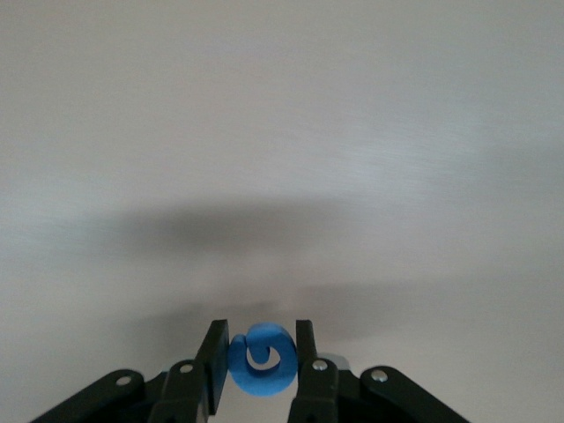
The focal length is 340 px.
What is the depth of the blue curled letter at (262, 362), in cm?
15.1
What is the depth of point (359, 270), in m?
0.199
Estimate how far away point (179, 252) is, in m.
0.201
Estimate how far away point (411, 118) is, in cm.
19.3
